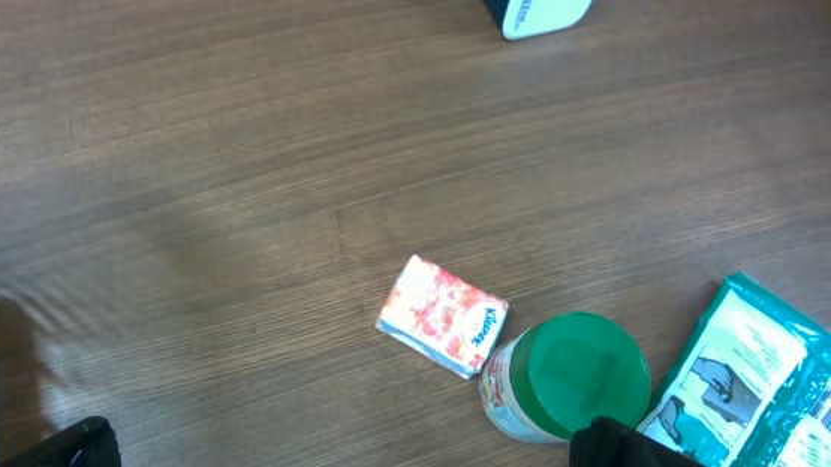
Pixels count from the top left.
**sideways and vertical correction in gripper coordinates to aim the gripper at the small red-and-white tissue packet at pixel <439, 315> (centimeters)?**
5.6 centimeters to the right and 9.3 centimeters down

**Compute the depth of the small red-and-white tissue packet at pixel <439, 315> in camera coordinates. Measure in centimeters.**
approximately 31.6 centimeters

